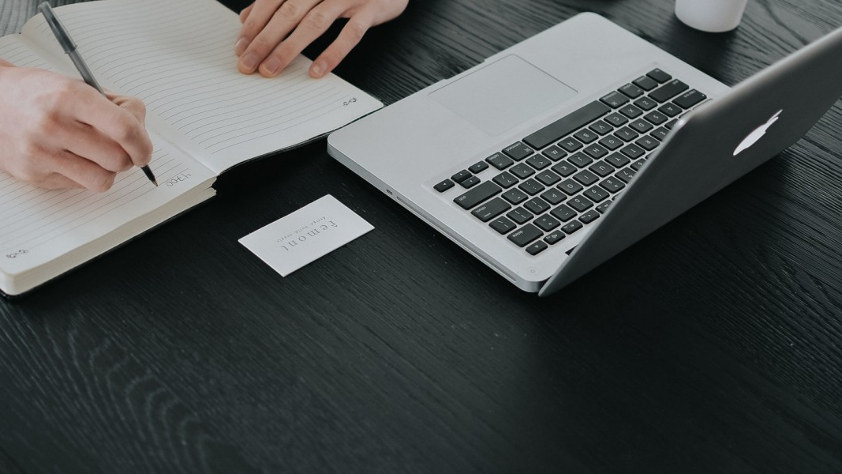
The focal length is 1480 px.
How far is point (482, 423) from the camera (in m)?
1.004
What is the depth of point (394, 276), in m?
1.092
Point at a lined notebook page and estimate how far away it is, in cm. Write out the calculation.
Pixel: (200, 76)
Opposite edges: (32, 19), (331, 129)
Size in the image = √((331 - 32)² + (129 - 19)²) = 319 px
Real size ≈ 26.6 cm
Distance from the camera = focal length · real size / size in the image = 1480 · 26.6 / 319 = 123.4 cm
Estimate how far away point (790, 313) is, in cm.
109.0
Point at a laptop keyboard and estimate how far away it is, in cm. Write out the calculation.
Pixel: (572, 163)
Opposite edges: (477, 218), (691, 89)
Size in the image = √((691 - 477)² + (218 - 89)²) = 250 px
Real size ≈ 19.5 cm
Distance from the camera = focal length · real size / size in the image = 1480 · 19.5 / 250 = 115.4 cm
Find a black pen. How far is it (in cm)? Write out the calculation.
Pixel: (78, 59)
Opposite edges: (42, 2), (155, 185)
Size in the image = √((155 - 42)² + (185 - 2)²) = 215 px
Real size ≈ 16.6 cm
Distance from the camera = focal length · real size / size in the image = 1480 · 16.6 / 215 = 114.3 cm
